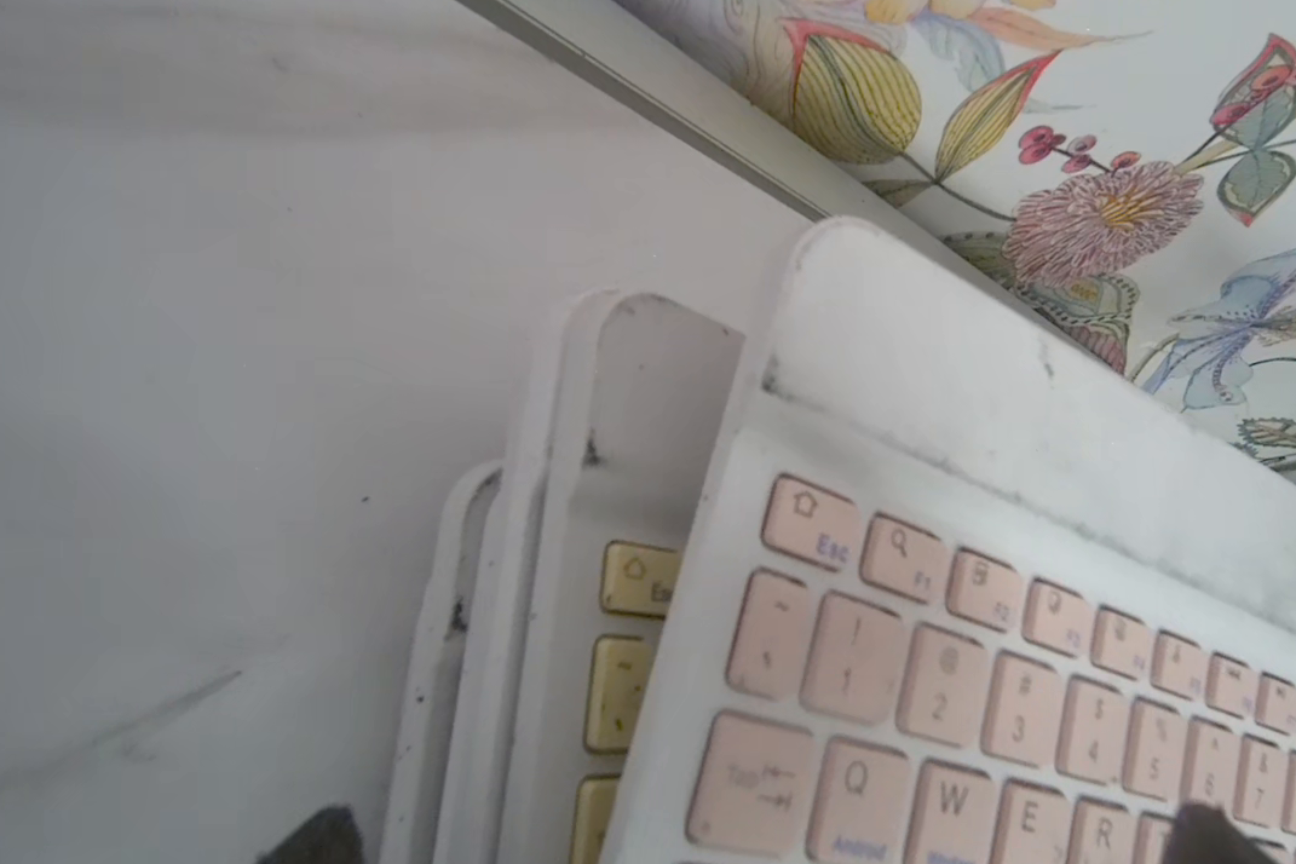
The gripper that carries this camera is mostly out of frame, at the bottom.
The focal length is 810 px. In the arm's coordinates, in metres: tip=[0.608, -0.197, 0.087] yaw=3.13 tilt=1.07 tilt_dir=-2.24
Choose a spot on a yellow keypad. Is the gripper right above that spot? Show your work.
Yellow keypad: pixel (622, 657)
Where the gripper would land: (463, 793)
Offset right in the image ≈ -0.006 m, after correcting for the viewing angle (in raw pixels, the point is right of the landing spot)
Offset up in the image ≈ 0.021 m
Image right, in the arm's axes = (cos(yaw), sin(yaw)) = (cos(3.13), sin(3.13)) = (-1.000, 0.012)
Image up, in the arm's axes = (-sin(yaw), cos(yaw)) = (-0.012, -1.000)
Move = offset right * image right + offset up * image up = -0.006 * (-1.000, 0.012) + 0.021 * (-0.012, -1.000) = (0.006, -0.021) m
Target = tip + move = (0.608, -0.197) + (0.006, -0.021) = (0.614, -0.218) m
Distance to move = sqrt(0.006^2 + (-0.021)^2) = 0.022 m
Lined up (within 0.02 m)? 0.022 >= 0.02, so no
